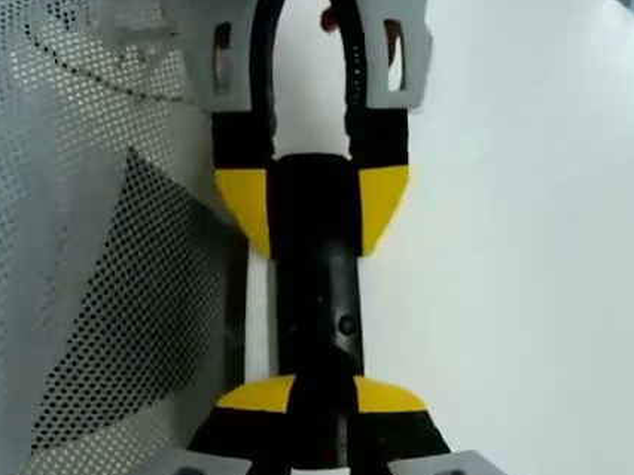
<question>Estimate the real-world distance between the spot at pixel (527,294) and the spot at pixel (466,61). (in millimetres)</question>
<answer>175 mm.</answer>
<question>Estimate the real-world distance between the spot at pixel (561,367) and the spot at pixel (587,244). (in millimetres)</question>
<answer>84 mm.</answer>
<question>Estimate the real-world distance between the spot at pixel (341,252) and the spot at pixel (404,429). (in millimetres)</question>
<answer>84 mm.</answer>
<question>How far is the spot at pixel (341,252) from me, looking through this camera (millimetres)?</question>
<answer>138 mm.</answer>
